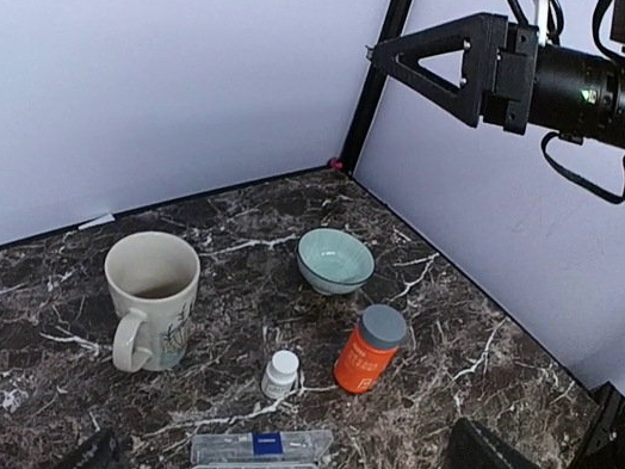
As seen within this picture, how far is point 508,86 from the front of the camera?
20.6 centimetres

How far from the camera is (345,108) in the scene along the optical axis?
33.10 inches

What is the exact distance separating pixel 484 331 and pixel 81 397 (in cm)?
57.9

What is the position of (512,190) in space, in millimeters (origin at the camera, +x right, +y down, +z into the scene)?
(358, -78, 673)

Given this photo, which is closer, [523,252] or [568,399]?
[568,399]

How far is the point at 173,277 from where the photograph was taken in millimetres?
406

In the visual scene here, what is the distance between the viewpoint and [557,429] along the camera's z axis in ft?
1.594

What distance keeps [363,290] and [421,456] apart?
0.265m

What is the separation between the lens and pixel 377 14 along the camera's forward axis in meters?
0.724

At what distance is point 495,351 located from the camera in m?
0.580

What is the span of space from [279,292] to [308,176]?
330 millimetres

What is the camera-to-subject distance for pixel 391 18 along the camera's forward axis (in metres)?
0.740

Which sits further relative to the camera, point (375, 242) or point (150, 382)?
point (375, 242)

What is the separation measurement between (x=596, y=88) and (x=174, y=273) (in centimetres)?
39.9

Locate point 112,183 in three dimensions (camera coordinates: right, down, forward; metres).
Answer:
(-0.312, -0.081, 0.586)

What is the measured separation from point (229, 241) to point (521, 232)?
51.0 cm

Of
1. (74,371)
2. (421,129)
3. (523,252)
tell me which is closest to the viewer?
(74,371)

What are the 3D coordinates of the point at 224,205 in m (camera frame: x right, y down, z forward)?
(-0.149, -0.049, 0.684)

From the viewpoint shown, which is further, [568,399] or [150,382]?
[568,399]

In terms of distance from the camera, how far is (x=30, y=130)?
44.2 centimetres

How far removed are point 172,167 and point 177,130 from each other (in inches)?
2.72

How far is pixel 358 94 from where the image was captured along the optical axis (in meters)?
0.839

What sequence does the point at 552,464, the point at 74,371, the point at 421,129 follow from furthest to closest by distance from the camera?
the point at 421,129 → the point at 552,464 → the point at 74,371
